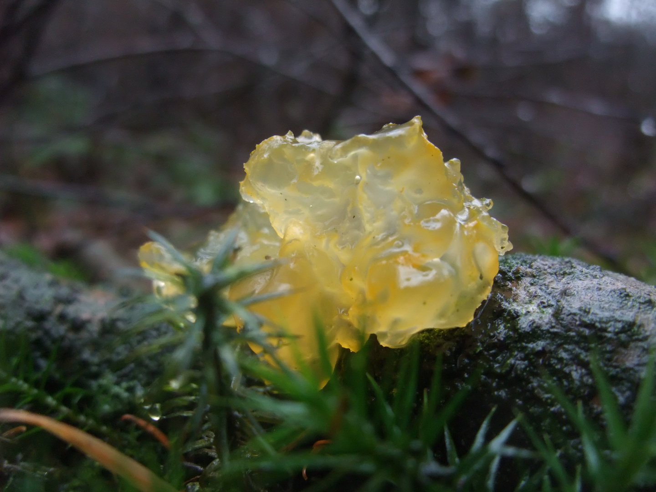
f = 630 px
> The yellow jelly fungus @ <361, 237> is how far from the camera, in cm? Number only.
7.0
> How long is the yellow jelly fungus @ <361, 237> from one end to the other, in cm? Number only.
4.0
